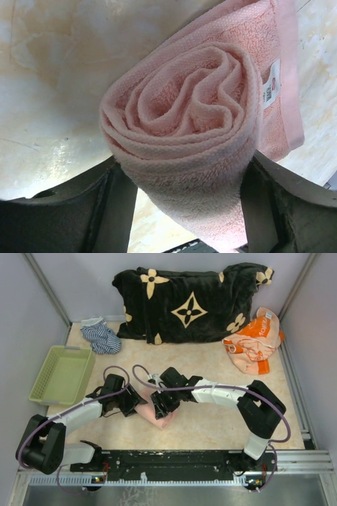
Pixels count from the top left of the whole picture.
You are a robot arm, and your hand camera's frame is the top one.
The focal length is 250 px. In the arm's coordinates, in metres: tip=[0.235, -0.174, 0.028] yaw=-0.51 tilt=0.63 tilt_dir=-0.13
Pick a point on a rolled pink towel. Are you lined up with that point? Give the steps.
Rolled pink towel: at (192, 114)
Going straight down, the gripper lands at: (187, 146)
Error right in the picture ≈ -0.009 m
Error up in the picture ≈ 0.040 m
Picture right, in the arm's axes = (cos(yaw), sin(yaw)) = (cos(-0.51), sin(-0.51)) = (0.873, -0.488)
Picture up, in the arm's axes = (-sin(yaw), cos(yaw)) = (0.488, 0.873)
Move = error right · picture right + error up · picture up = -0.009 · (0.873, -0.488) + 0.040 · (0.488, 0.873) = (0.012, 0.039) m
New position = tip + move = (0.235, -0.174) + (0.012, 0.039) = (0.247, -0.135) m
Length of the move = √(0.012² + 0.039²) = 0.041 m
Lined up (within 0.02 m)? 0.041 ≥ 0.02, so no
